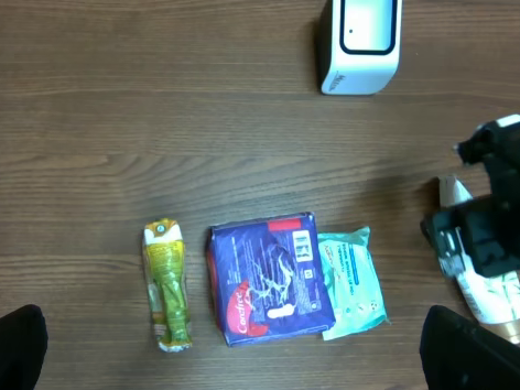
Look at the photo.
- If the camera pans steadily, which direction, left or right, keeps the white tube in view the longest?
A. right
B. left
- A. right
- Suppose the planner mirrors the frame horizontally. Which side, right or left, holds the white tube?
A. left
B. right
- A. left
